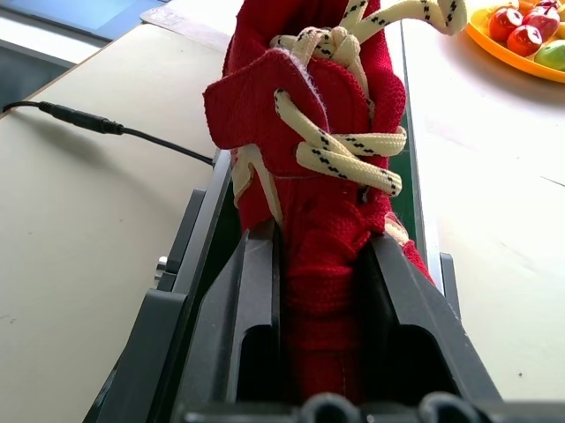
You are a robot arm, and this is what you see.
1. which one is more distant the red shoe at pixel [322, 132] or pixel [132, 165]
Use a full sentence.
Depth comparison of the red shoe at pixel [322, 132] and pixel [132, 165]: the farther is pixel [132, 165].
2. Not the pixel distance, the real one: how far is pixel [246, 307] from the red shoe at pixel [322, 132]? Round it. Use a full sentence.
The direct distance between pixel [246, 307] and the red shoe at pixel [322, 132] works out to 4 cm.
3. How far is pixel [508, 31] to pixel [132, 165]? Round it. Tell me briefly.
Straight-line distance, pixel [508, 31] to pixel [132, 165]: 39 cm.
4. Looking at this photo, what's the depth of pixel [508, 31]? Round it. Use a full sentence.
Relative to the camera, pixel [508, 31] sits at a depth of 35 cm.
5. Which has the lower depth value, pixel [248, 255] or pixel [530, 48]? Use a full sentence.
Between pixel [248, 255] and pixel [530, 48], the one closer to the camera is pixel [248, 255].
6. closer one? pixel [246, 307] / pixel [184, 315]
Use a full sentence.
Measured from the camera, the closer of pixel [246, 307] and pixel [184, 315] is pixel [246, 307].
